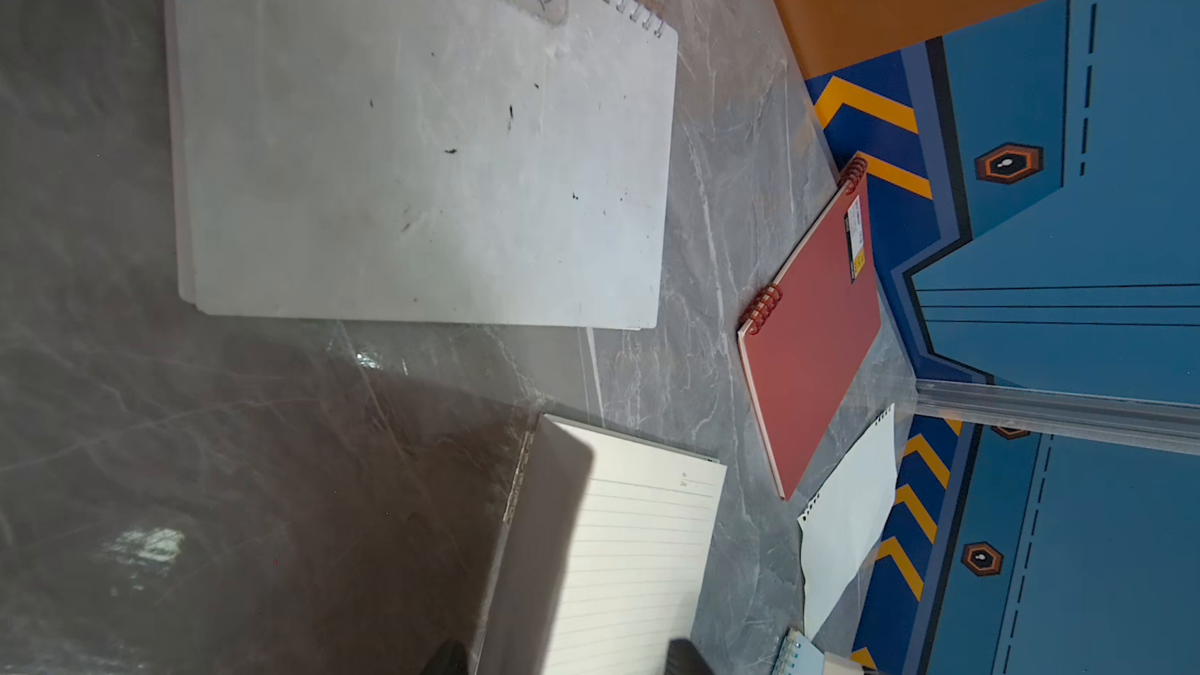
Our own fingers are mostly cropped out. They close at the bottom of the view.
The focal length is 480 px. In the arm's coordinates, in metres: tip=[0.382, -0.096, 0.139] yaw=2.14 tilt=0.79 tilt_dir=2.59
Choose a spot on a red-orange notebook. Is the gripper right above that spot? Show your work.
Red-orange notebook: at (812, 320)
Spot straight below the gripper: (357, 498)
Error right in the image ≈ 0.397 m
Error up in the image ≈ 0.062 m
Image right, in the arm's axes = (cos(yaw), sin(yaw)) = (cos(2.14), sin(2.14)) = (-0.539, 0.842)
Image up, in the arm's axes = (-sin(yaw), cos(yaw)) = (-0.842, -0.539)
Move = error right × image right + error up × image up = 0.397 × (-0.539, 0.842) + 0.062 × (-0.842, -0.539) = (-0.266, 0.301) m
Goal = tip + move = (0.382, -0.096) + (-0.266, 0.301) = (0.116, 0.205) m
Length of the move = √((-0.266)² + 0.301²) = 0.402 m
Lined up (within 0.02 m)? 0.402 ≥ 0.02, so no
